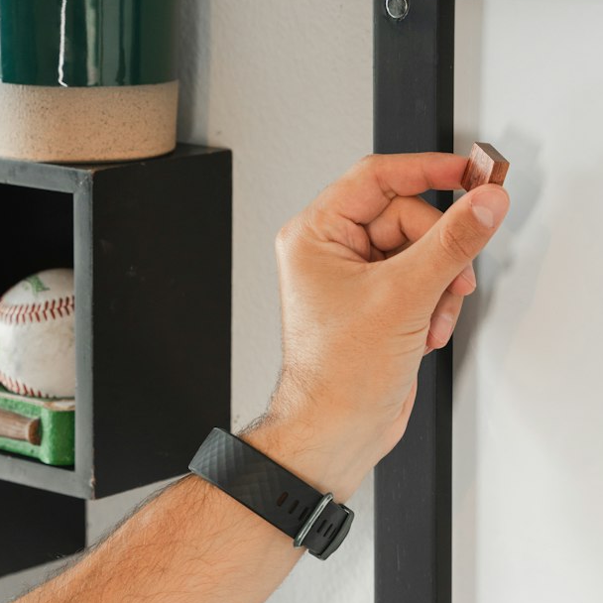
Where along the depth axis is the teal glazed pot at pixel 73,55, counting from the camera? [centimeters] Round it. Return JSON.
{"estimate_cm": 110}
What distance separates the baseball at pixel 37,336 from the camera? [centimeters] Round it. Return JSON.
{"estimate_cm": 116}
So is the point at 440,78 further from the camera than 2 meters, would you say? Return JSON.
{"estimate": false}
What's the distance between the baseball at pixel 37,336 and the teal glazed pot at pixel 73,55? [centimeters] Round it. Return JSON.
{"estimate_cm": 18}
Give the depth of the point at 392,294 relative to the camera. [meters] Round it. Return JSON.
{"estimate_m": 1.03}
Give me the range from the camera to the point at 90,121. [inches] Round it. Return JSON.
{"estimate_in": 44}
